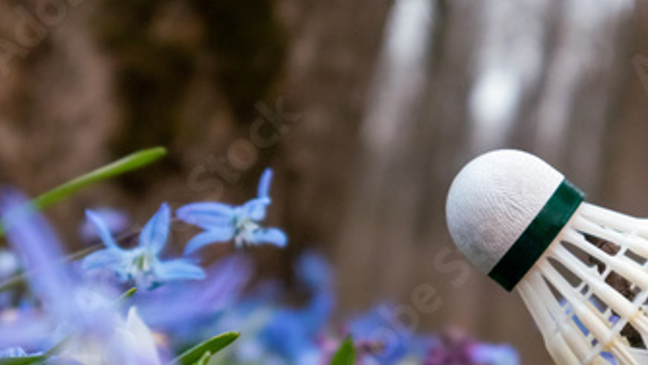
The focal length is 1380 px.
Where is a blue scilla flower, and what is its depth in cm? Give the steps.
Location: (140, 255)
Edge pixels: (84, 259), (204, 272)
Span in pixels = √((204 − 84)² + (272 − 259)²) = 121 px
True span ≈ 2.8 cm
Distance from the camera = focal length × true span ÷ span in pixels = 1380 × 2.8 ÷ 121 = 31.9 cm
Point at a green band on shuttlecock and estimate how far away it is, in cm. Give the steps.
Location: (538, 235)
Edge pixels: (499, 284), (575, 187)
Span in pixels = √((575 − 499)² + (284 − 187)²) = 123 px
True span ≈ 2.5 cm
Distance from the camera = focal length × true span ÷ span in pixels = 1380 × 2.5 ÷ 123 = 28.0 cm
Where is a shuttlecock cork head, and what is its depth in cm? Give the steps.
Location: (509, 212)
Edge pixels: (474, 265), (542, 162)
Span in pixels = √((542 − 474)² + (265 − 162)²) = 123 px
True span ≈ 2.5 cm
Distance from the camera = focal length × true span ÷ span in pixels = 1380 × 2.5 ÷ 123 = 28.0 cm
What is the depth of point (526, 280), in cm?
28.5
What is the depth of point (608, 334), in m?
0.278
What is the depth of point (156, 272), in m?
0.319
